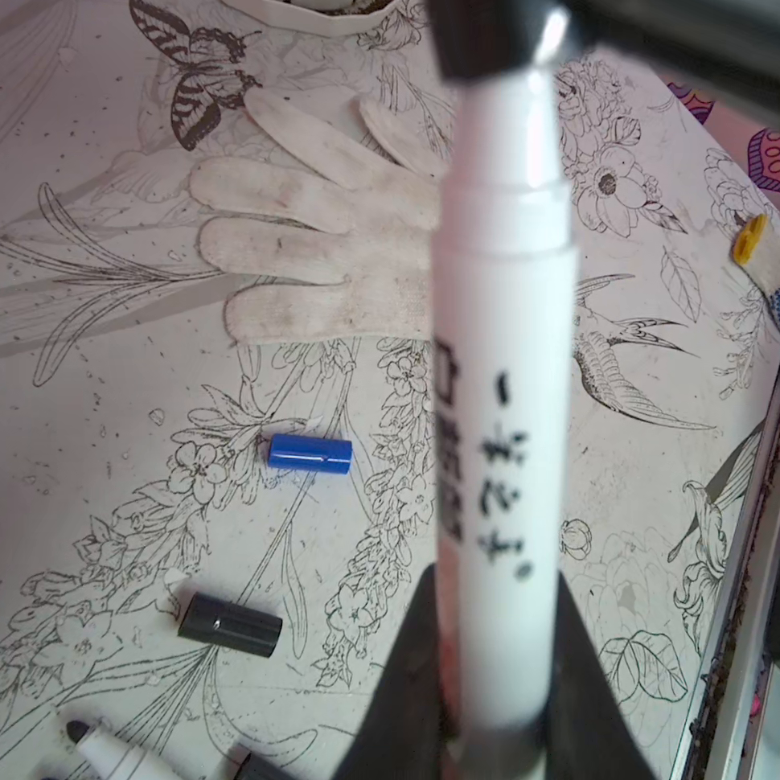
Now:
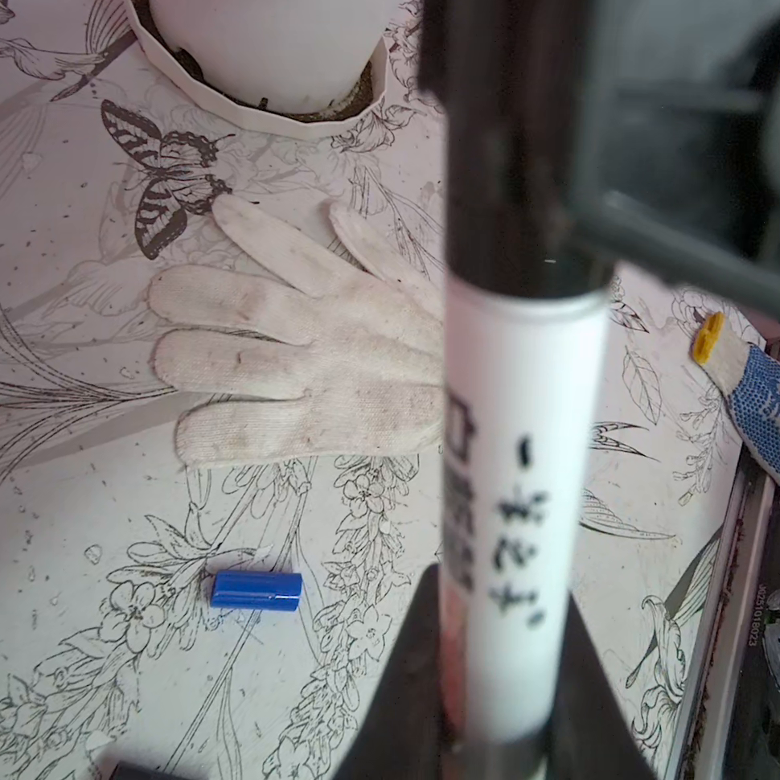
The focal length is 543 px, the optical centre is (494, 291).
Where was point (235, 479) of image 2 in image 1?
[283, 356]
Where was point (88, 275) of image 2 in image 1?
[130, 164]
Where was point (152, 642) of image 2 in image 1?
[216, 495]
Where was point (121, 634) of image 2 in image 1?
[188, 487]
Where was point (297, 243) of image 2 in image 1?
[330, 137]
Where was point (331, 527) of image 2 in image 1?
[377, 403]
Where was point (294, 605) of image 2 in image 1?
[346, 469]
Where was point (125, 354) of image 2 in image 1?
[171, 238]
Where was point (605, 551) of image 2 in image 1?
[645, 437]
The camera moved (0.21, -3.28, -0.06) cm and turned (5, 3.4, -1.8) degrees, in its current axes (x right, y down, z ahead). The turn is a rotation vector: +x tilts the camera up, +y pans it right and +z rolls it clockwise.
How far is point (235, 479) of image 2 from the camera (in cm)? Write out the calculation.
Match in image 1: (283, 356)
Lens distortion: small, but non-square pixels can throw off triangulation
Depth by eye ≈ 24.5 cm
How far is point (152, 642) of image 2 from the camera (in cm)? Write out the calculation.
Match in image 1: (216, 495)
Lens distortion: small, but non-square pixels can throw off triangulation
Depth by eye ≈ 20.6 cm
